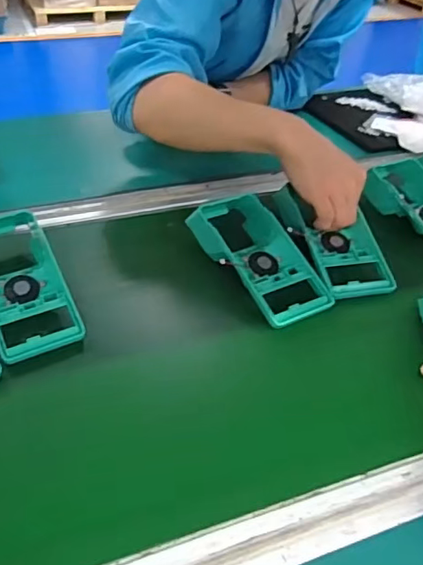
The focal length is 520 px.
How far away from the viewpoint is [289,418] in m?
0.606

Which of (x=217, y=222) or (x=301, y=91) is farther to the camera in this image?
(x=301, y=91)

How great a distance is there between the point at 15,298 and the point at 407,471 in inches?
14.92

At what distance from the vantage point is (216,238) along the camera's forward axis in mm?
573

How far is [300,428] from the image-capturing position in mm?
605

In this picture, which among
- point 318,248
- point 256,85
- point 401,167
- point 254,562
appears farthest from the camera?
point 256,85

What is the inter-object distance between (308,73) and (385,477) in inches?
28.43

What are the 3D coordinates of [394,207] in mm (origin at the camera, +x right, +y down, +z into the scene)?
(237, -99, 692)

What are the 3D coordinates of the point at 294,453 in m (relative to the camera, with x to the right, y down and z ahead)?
(0.092, 0.193, 0.607)

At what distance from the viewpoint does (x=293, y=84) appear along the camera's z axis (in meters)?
0.897

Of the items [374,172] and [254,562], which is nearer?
[254,562]

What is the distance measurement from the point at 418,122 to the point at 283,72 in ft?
0.792

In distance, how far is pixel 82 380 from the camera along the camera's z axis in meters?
0.540

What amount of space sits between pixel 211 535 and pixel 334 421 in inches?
10.67

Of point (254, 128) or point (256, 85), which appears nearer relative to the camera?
point (254, 128)

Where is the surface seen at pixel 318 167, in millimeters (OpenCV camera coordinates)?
(116, -127, 575)

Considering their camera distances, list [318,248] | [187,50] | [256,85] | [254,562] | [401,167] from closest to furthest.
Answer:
1. [254,562]
2. [318,248]
3. [187,50]
4. [401,167]
5. [256,85]

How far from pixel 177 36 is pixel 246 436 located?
0.506m

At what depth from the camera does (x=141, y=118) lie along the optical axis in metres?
0.656

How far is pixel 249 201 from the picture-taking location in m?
0.625

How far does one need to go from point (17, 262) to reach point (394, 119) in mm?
689

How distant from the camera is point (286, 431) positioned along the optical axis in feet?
1.988

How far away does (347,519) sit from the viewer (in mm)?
383
